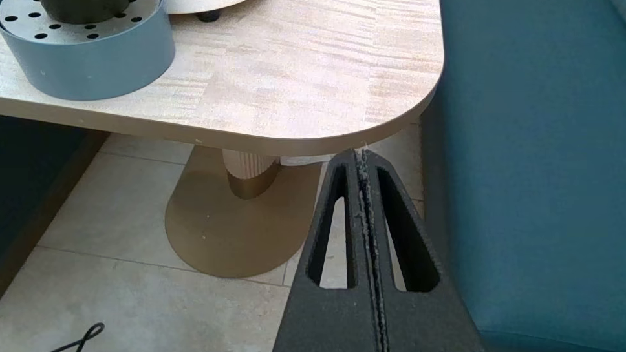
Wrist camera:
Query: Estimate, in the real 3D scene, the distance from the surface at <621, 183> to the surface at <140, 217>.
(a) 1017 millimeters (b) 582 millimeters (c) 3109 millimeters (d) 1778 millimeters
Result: a
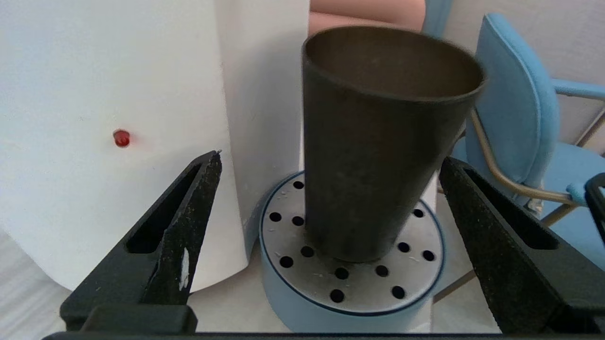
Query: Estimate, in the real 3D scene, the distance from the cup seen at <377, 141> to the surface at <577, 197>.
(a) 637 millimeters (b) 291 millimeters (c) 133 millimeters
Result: a
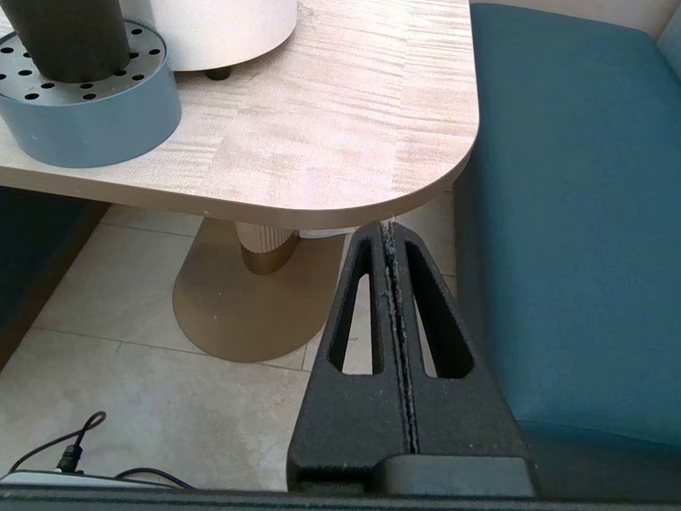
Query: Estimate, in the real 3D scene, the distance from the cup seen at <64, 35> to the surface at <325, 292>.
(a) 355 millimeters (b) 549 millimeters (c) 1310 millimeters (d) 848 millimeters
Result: d
